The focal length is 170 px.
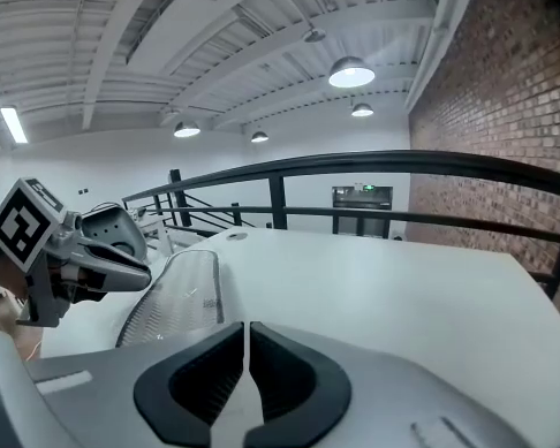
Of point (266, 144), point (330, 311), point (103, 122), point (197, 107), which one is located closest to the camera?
point (330, 311)

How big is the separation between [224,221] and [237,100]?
3262 millimetres

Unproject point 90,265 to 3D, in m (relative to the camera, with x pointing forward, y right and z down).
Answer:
(0.107, -0.184, 0.039)

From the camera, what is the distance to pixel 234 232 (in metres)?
0.555

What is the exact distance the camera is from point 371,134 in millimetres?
4409

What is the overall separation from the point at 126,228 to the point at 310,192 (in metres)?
4.997

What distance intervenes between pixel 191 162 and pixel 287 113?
3.363 metres

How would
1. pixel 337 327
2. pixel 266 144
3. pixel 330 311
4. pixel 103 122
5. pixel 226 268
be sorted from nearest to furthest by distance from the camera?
pixel 337 327
pixel 330 311
pixel 226 268
pixel 103 122
pixel 266 144

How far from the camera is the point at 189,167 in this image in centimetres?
418.7

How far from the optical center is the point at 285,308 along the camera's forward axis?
0.709 feet

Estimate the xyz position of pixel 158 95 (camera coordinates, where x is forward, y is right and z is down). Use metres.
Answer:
(2.566, -2.316, -2.722)

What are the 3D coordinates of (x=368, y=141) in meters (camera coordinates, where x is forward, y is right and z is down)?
(4.500, 2.475, -2.276)

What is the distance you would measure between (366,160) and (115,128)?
4.625 metres

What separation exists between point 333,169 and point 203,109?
4.896 meters

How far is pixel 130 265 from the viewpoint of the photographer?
176 millimetres

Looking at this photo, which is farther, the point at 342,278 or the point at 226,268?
the point at 226,268

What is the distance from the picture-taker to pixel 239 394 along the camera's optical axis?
0.107 metres

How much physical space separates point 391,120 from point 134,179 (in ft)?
21.424

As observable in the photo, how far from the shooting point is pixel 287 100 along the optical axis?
3.918 m

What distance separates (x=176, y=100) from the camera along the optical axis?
9.666 ft

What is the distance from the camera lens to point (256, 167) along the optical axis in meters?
0.825

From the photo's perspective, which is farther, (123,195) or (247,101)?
(247,101)
